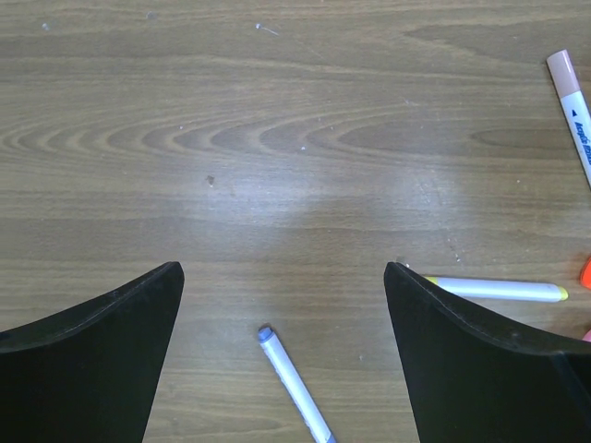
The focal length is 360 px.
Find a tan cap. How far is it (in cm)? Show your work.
Location: (559, 62)
Edges: (555, 53), (570, 93)
Apparent size = √((570 − 555)² + (93 − 53)²) = 43 px
Real size ≈ 3.0 cm
Depth = focal length × real size / apparent size = 360 × 3.0 / 43 = 25.1 cm
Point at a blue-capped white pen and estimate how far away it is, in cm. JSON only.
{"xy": [270, 341], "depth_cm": 25.8}
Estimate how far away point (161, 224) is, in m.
0.27
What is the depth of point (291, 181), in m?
0.26
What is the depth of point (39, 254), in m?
0.27
